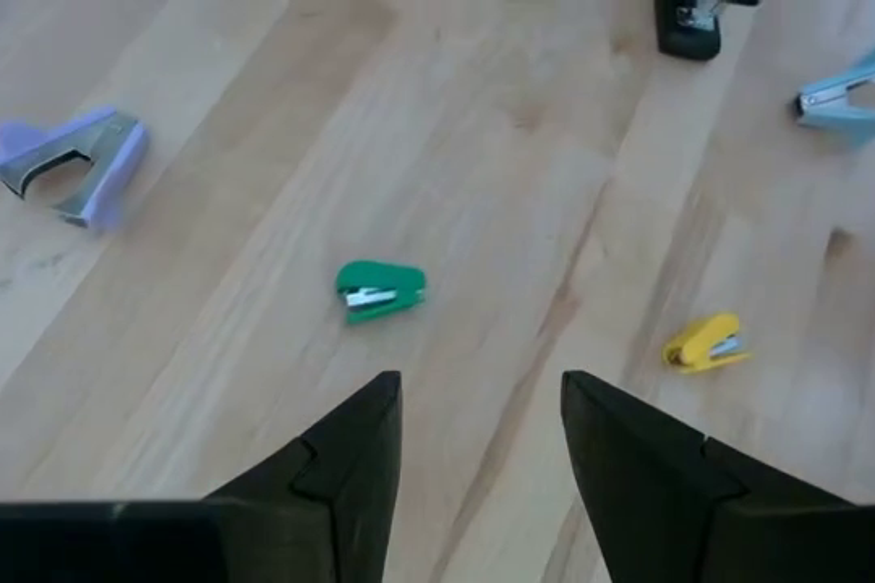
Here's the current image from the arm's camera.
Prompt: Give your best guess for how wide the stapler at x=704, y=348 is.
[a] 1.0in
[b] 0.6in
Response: [a] 1.0in

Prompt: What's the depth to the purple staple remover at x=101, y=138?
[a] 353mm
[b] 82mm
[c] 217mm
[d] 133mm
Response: [c] 217mm

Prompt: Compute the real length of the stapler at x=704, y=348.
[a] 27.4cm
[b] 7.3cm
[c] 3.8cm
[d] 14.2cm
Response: [c] 3.8cm

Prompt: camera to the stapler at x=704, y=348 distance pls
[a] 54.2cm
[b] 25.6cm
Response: [b] 25.6cm

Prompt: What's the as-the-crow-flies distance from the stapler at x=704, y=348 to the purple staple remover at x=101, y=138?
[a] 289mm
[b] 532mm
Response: [a] 289mm

